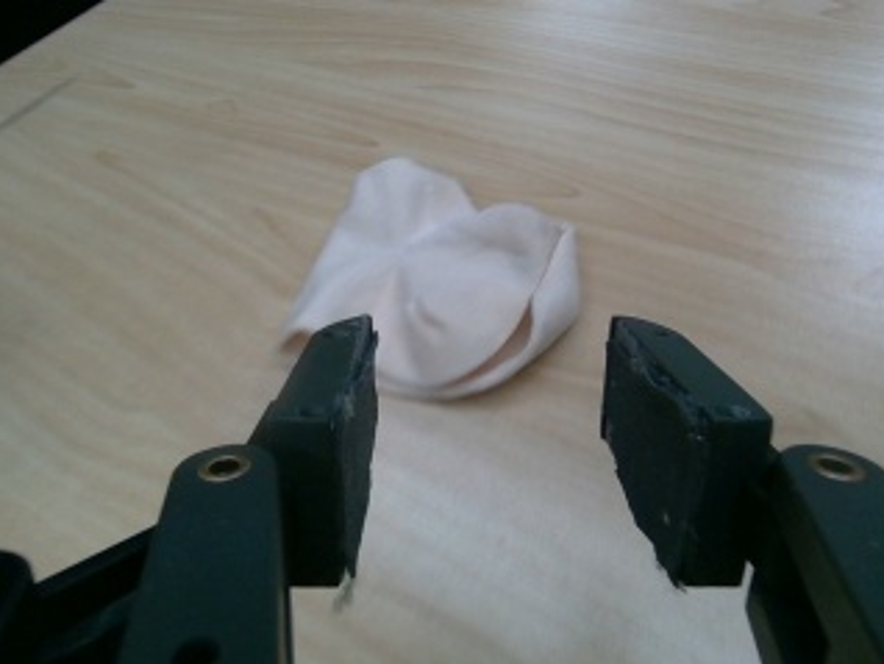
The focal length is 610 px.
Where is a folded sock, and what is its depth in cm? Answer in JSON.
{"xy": [446, 293], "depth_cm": 19.4}
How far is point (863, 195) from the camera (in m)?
0.21
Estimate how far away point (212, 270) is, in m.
0.24
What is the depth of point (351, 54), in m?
0.33
